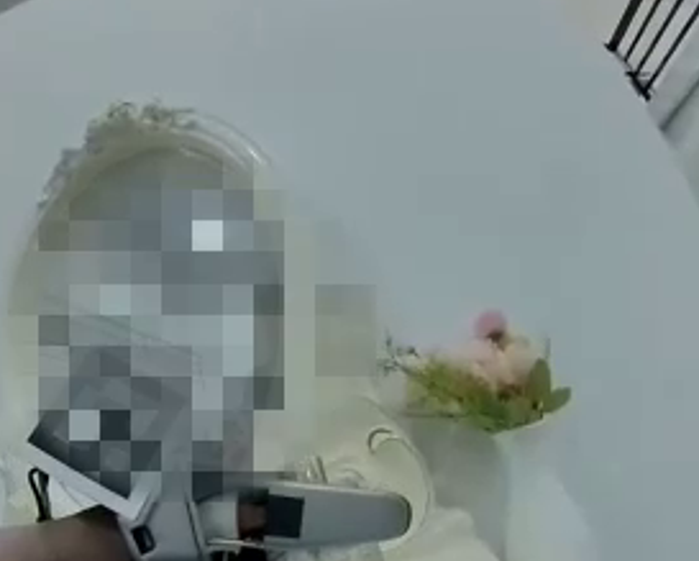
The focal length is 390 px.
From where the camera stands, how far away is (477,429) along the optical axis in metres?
0.360

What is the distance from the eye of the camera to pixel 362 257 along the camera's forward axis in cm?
48.2

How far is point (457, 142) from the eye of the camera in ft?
1.806

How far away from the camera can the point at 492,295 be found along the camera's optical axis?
17.81 inches

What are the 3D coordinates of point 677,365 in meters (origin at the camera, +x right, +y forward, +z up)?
(0.427, 0.395, -0.080)

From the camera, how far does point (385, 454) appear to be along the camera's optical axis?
0.368m

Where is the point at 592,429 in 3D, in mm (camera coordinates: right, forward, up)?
(284, 372, -158)

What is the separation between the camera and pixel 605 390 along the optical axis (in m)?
0.391

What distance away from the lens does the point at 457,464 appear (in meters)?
0.362

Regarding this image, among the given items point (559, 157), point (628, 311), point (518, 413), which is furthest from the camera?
point (559, 157)

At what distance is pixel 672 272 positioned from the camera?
44.9cm

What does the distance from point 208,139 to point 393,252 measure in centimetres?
29.3

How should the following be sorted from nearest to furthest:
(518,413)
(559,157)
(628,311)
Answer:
1. (518,413)
2. (628,311)
3. (559,157)

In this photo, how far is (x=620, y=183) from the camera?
51.3cm

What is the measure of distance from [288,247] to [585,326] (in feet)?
1.225

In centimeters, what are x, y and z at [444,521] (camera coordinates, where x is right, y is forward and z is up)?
(9.3, 33.1, -24.1)

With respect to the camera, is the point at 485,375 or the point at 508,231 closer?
the point at 485,375

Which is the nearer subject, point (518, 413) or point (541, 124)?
point (518, 413)

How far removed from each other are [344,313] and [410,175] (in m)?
0.213

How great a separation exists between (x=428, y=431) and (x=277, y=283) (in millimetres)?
240

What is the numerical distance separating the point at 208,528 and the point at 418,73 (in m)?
0.653

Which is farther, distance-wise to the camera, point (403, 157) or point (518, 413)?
point (403, 157)

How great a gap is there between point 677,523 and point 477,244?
17.62 inches
